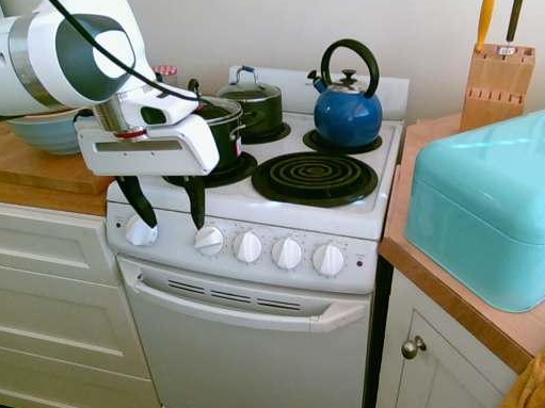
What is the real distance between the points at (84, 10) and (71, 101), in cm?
9.2
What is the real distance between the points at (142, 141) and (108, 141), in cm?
5.5
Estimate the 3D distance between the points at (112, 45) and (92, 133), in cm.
18.1
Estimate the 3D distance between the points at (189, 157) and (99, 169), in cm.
15.5
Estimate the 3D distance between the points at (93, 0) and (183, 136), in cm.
17.0
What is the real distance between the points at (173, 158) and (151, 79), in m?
0.104
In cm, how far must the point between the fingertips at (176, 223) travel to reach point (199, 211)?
5.6
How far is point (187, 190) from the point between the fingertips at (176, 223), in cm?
8.3
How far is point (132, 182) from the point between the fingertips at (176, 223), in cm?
8.7
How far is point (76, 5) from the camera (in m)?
0.418
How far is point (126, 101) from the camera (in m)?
0.505
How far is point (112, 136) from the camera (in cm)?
56.2
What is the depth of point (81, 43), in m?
0.395
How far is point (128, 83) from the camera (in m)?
0.500
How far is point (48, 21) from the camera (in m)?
0.390
